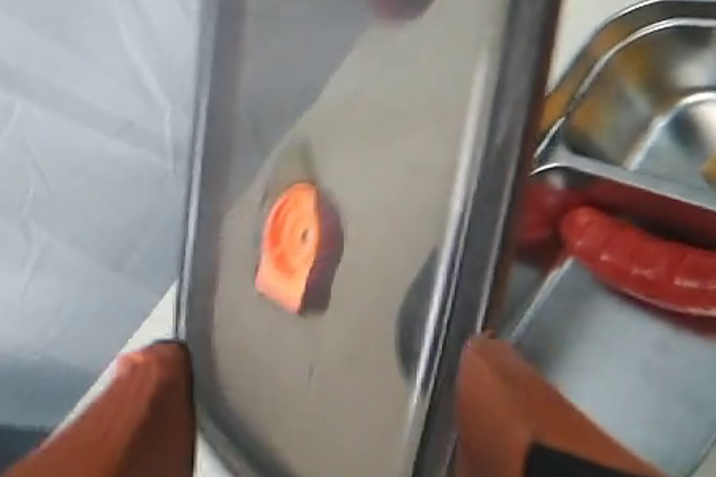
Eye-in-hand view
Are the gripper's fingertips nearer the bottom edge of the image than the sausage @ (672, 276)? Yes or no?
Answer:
Yes.
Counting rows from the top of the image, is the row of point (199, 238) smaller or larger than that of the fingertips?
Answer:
Smaller.
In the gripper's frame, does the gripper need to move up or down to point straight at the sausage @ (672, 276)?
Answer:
Down.
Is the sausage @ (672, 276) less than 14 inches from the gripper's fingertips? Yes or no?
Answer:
Yes.
